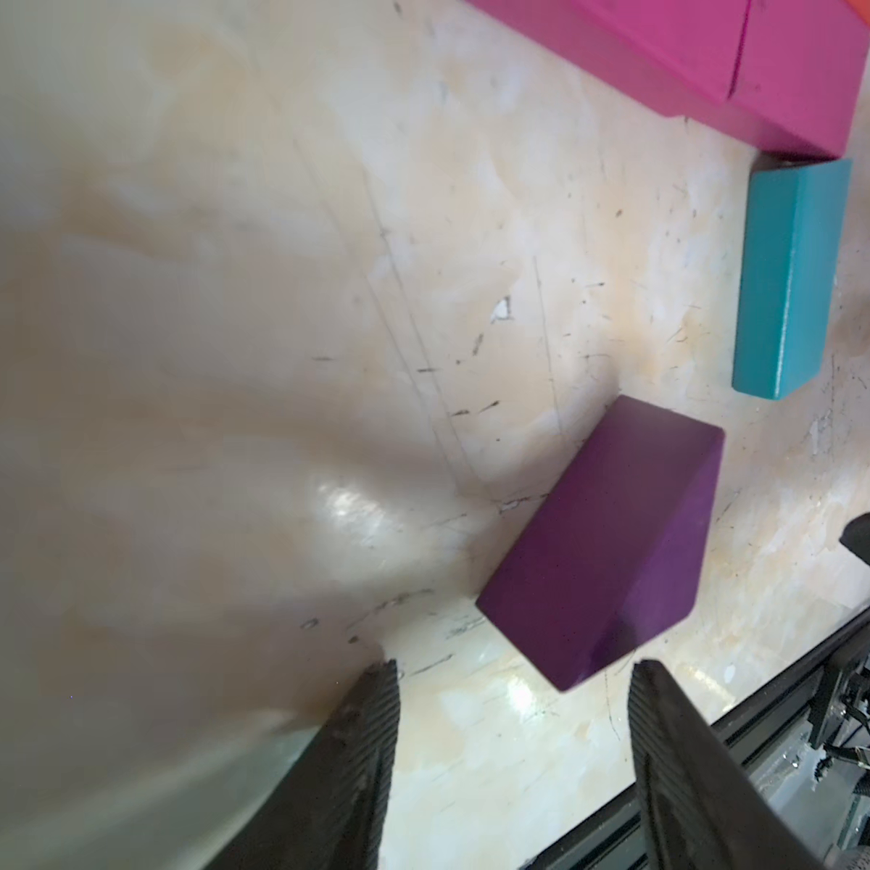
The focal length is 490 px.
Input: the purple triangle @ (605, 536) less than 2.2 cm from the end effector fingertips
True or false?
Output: False
